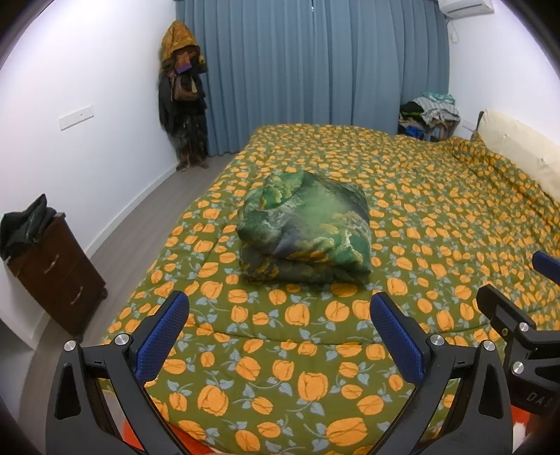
Next: depth of the blue curtain at column 315, row 70 minus depth of the green patterned garment at column 303, row 228. [meters] No need to be exact. Reply in plain English. Answer: Around 1.45 metres deeper.
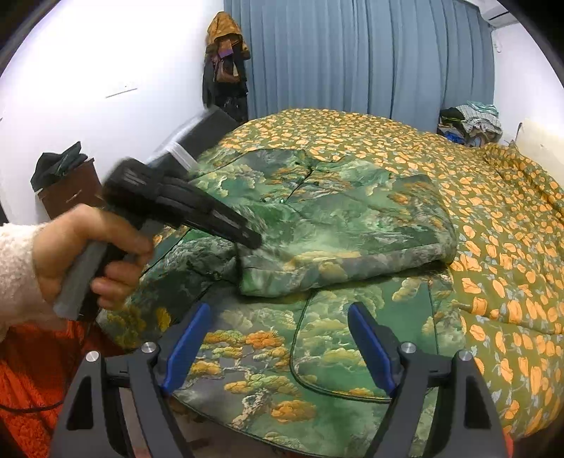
Next: depth of point column 425, row 145 minus depth of the jacket at column 335, row 229. [meters] No need to be exact. Reply in plain English. Answer: Around 0.65 metres deeper.
